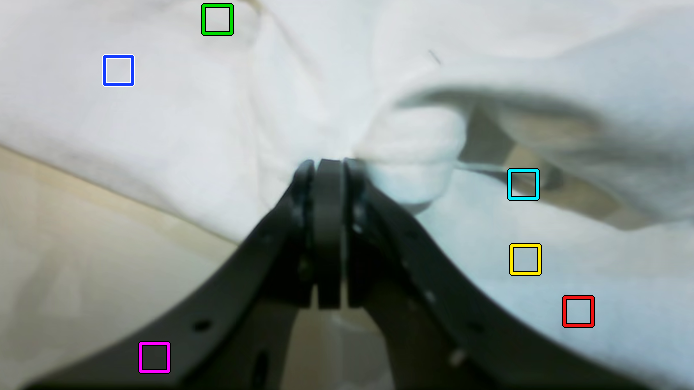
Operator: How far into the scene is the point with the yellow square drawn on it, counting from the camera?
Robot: 125 millimeters.
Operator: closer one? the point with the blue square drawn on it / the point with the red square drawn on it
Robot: The point with the red square drawn on it.
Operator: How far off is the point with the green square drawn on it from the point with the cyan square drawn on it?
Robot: 140 millimeters.
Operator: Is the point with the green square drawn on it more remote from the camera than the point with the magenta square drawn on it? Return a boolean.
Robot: True
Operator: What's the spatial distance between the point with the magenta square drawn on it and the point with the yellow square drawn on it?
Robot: 119 millimeters.
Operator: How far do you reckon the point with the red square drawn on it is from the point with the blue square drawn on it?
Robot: 200 millimeters.
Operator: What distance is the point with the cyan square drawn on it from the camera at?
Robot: 128 millimeters.
